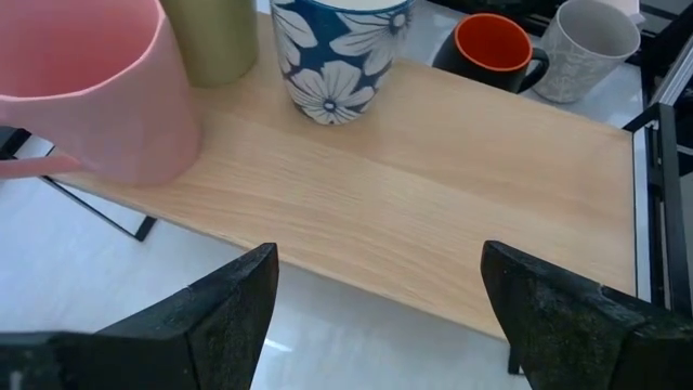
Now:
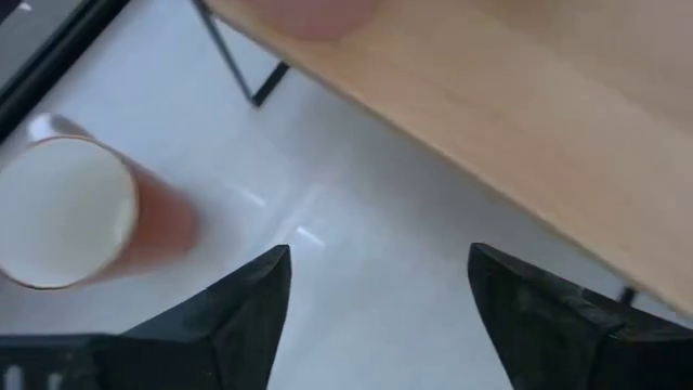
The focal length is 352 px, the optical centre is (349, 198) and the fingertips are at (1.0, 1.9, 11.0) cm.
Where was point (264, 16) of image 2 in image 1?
[101, 177]
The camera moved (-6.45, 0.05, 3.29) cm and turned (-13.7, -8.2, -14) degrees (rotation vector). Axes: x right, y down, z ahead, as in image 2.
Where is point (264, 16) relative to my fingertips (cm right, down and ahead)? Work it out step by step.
Same point in image 1: (101, 177)
Lens distortion: small
Corrected for the turn = (101, 177) rotated by (13.7, 8.2, 14) degrees = (179, 42)
Shift in x = 179 - 264 = -85 px
Pixels from centre = 179 - 349 = -170 px
Depth = (focal length * move right - pixels from centre * move ahead) / shift = (352 * (-6.45) - (-170) * 3.29) / (-85) = (-2270.4 - (-559.3)) / (-85) = -1711.1 / (-85) = 20.1 cm
Right of the camera = (x - centre x) * depth / focal length = (264 - 349) * 20.1 / 352 = -4.9 cm
Down from the camera = (y - centre y) * depth / focal length = (16 - 198) * 20.1 / 352 = -10.4 cm
Offset = (right, down, depth) - fingertips = (-4.9, -10.4, 20.1) - (1.0, 1.9, 11.0) = (-5.9, -12.3, 9.1) cm
Between the fingers? no
